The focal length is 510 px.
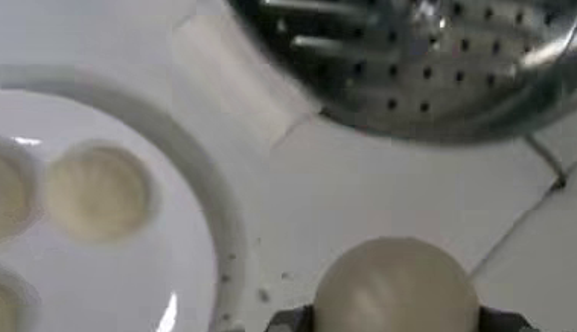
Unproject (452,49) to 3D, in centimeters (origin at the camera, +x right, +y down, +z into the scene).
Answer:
(11.5, -8.1, 34.4)

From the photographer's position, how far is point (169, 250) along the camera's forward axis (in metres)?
0.481

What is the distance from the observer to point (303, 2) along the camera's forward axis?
0.334 metres

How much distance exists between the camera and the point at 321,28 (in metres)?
0.337

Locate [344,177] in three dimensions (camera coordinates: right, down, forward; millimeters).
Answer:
(57, 11, 499)

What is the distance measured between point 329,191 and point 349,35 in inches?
7.65

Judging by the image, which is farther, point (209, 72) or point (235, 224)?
point (235, 224)

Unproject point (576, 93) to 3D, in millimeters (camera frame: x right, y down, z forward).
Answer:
(172, -44, 282)

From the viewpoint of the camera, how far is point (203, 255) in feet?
1.551

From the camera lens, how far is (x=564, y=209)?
20.45 inches

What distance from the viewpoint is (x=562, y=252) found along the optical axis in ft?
1.722

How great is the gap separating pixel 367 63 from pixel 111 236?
0.281 m

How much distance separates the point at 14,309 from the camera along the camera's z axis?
1.572 ft

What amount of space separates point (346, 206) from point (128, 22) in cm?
25.3

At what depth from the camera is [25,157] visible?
462 millimetres

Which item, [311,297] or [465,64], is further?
[311,297]

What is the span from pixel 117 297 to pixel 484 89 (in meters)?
0.369

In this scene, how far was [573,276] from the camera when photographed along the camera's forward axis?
529 mm

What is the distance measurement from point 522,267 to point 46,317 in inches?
18.76

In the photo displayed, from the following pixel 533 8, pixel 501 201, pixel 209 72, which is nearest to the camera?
pixel 209 72

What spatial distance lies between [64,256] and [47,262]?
0.015 meters

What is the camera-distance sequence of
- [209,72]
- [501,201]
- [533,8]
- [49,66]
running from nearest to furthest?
[209,72] → [533,8] → [49,66] → [501,201]

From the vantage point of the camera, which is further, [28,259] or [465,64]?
[28,259]
